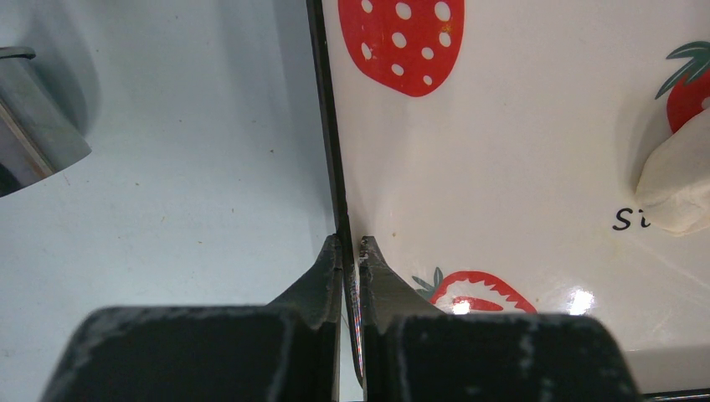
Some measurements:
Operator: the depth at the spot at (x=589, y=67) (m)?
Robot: 0.133 metres, roughly.
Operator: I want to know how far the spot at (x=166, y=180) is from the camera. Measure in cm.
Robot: Roughly 15.0 centimetres.
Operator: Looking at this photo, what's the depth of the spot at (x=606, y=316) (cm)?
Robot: Roughly 18.2 centimetres from the viewpoint.
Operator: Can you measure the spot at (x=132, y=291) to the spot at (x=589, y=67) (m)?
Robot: Straight line: 0.219 metres.
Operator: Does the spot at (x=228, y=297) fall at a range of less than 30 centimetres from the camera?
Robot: yep
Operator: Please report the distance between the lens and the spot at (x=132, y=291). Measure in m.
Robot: It's about 0.171 metres away.
